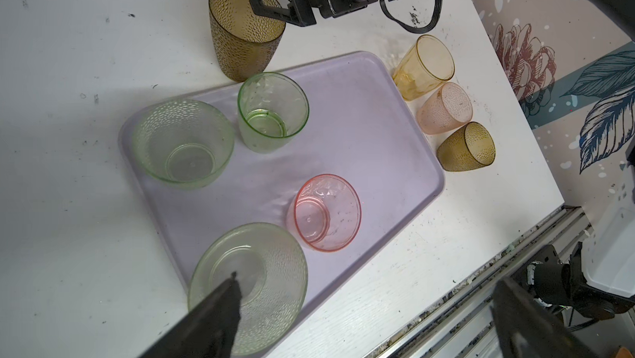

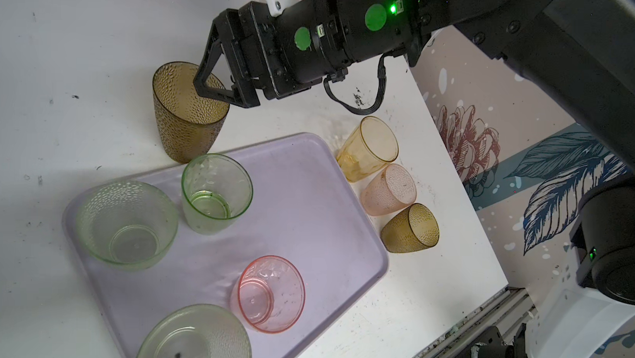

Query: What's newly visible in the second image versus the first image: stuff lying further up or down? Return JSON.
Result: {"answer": "up"}
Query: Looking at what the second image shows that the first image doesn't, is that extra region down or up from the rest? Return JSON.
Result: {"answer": "up"}
